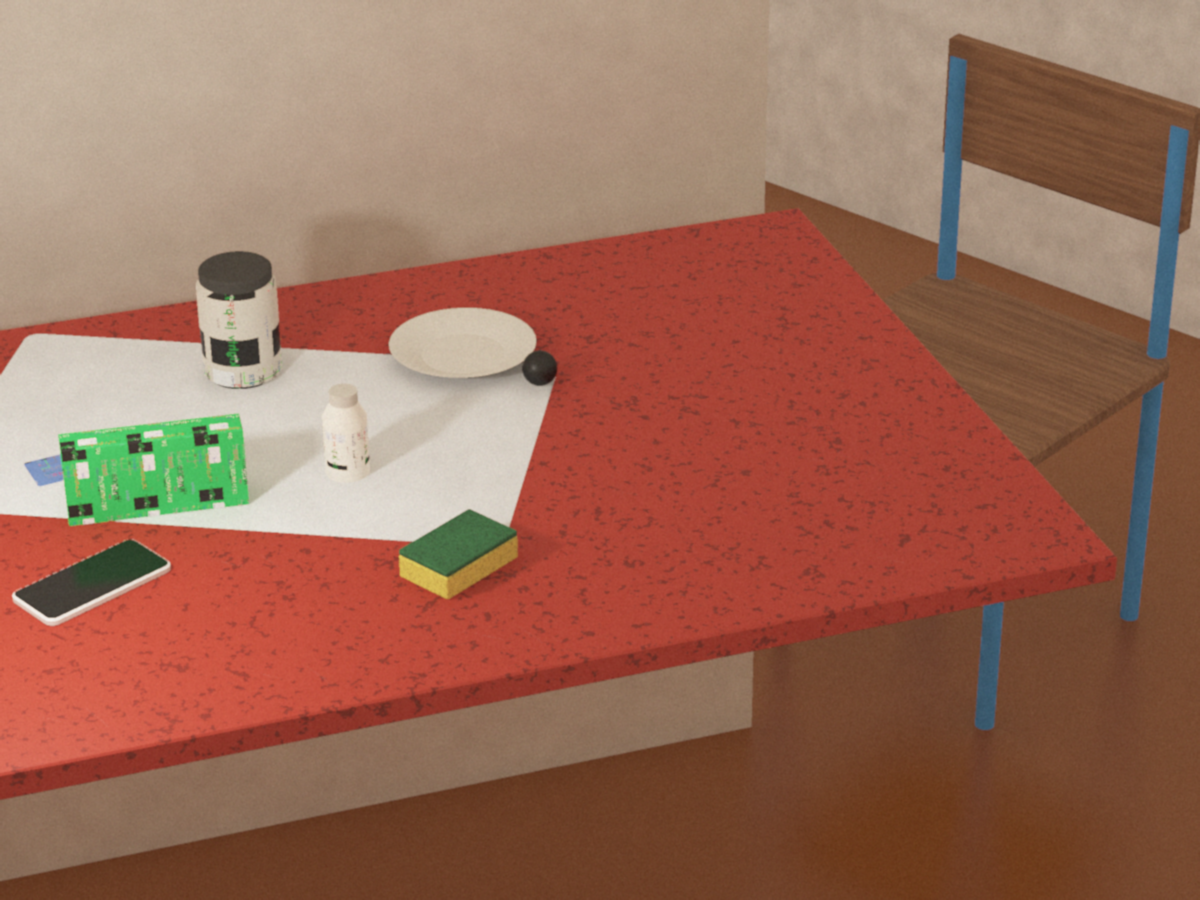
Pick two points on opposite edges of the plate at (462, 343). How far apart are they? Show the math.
True size ~ 16.6 cm
Endpoints: (389, 343), (535, 343)
Size in pixels = 535 - 389 = 146 px
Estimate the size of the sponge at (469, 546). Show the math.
True size ~ 11.3 cm
Endpoints: (411, 581), (505, 525)
Size in pixels = sqrt((505 - 411)**2 + (581 - 525)**2) = 109 px
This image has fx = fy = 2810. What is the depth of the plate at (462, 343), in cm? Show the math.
Distance = focal length * true size / size in pixels = 2810 * 16.6 / 146 = 319.5 cm
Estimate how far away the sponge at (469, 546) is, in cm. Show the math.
Distance = focal length * true size / size in pixels = 2810 * 11.3 / 109 = 291.3 cm
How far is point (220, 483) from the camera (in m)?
2.901
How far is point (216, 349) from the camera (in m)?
3.108
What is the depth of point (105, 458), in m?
2.857
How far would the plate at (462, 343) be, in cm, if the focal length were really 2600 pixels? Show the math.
Distance = focal length * true size / size in pixels = 2600 * 16.6 / 146 = 295.6 cm
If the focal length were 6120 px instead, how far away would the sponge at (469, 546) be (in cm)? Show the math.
Distance = focal length * true size / size in pixels = 6120 * 11.3 / 109 = 634.5 cm
